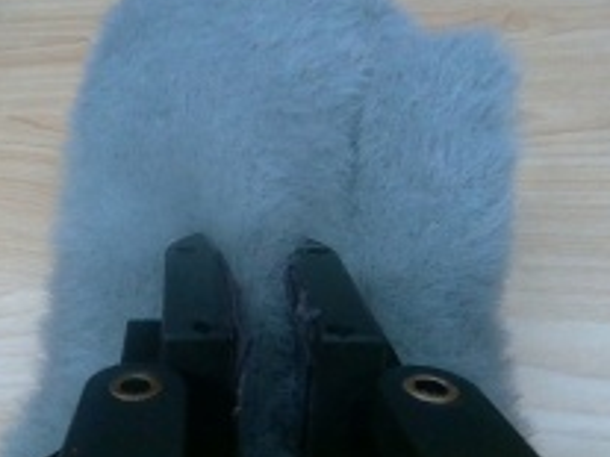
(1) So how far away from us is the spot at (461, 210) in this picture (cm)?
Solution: 13.4
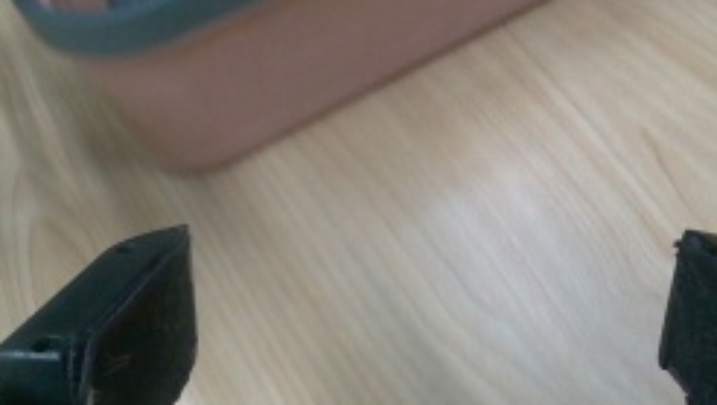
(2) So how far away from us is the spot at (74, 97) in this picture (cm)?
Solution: 29.8
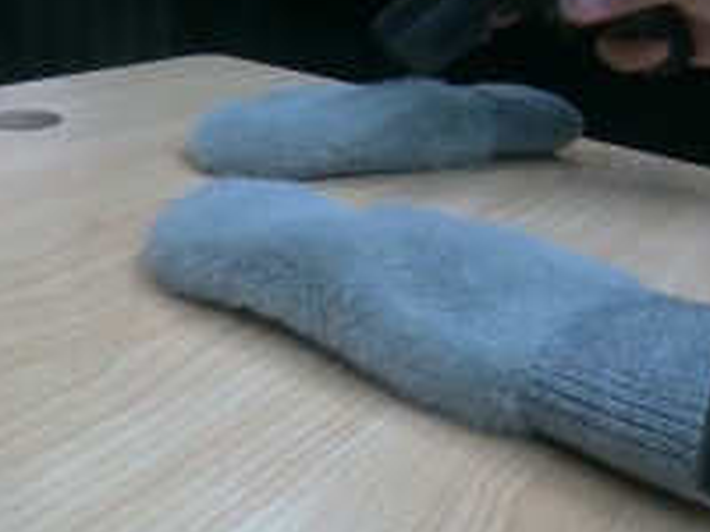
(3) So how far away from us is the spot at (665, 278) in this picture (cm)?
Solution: 33.5
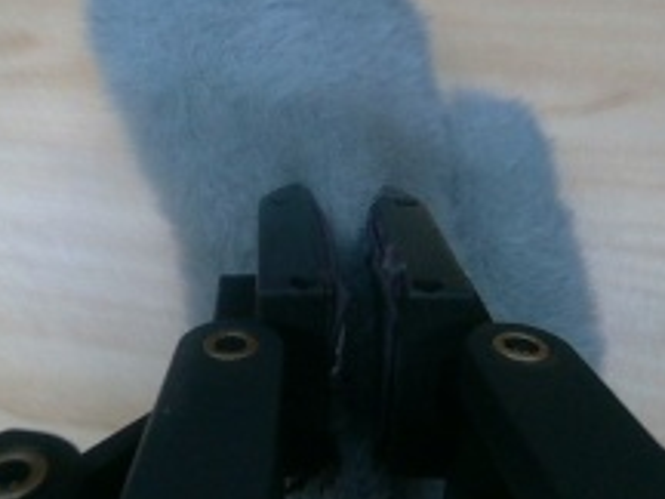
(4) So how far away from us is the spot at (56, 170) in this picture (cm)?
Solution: 18.4
